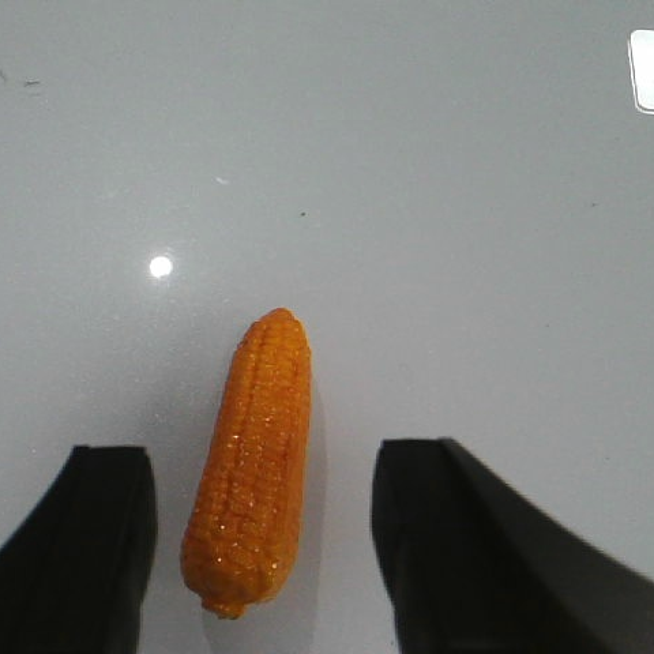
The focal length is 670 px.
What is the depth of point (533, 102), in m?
0.416
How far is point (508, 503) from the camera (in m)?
0.092
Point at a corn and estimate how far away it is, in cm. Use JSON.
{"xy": [244, 525], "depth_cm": 25.2}
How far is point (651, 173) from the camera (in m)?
0.390
